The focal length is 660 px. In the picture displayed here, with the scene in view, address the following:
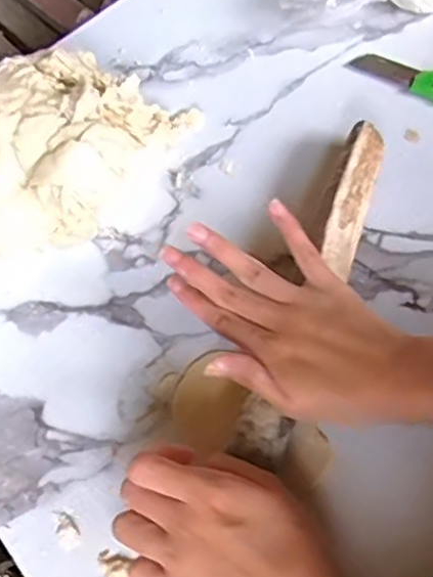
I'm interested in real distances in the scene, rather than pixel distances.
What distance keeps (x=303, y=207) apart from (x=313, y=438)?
0.15 metres

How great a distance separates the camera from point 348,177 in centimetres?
44.5

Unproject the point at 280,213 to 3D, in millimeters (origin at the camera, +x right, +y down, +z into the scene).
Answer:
(39, -46, 401)

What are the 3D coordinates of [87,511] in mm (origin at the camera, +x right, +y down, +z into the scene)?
(-80, 138, 418)

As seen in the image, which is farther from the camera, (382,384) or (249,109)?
(249,109)

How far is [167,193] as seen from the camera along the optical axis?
49.9cm

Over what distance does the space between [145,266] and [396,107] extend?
221 millimetres

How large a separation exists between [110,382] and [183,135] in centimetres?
19.8

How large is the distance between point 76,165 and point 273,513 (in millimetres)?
256

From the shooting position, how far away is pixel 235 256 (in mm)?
398

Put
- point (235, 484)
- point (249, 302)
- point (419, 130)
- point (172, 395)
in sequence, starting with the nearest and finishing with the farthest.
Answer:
point (235, 484), point (249, 302), point (172, 395), point (419, 130)

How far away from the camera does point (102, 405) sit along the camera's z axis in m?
0.44

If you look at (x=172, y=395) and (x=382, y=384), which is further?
(x=172, y=395)

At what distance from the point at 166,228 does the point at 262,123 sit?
11.4cm

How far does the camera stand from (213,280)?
1.320 feet

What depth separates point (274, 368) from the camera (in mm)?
376

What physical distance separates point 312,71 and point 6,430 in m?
0.35

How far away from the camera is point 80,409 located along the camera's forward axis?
0.44 meters

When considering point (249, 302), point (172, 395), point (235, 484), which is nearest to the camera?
point (235, 484)

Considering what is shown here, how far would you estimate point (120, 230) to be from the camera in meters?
0.49

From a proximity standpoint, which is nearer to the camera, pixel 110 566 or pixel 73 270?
pixel 110 566

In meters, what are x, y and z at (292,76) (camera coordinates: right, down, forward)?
(0.061, -0.170, 0.526)

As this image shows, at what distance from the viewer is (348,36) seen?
1.739 ft
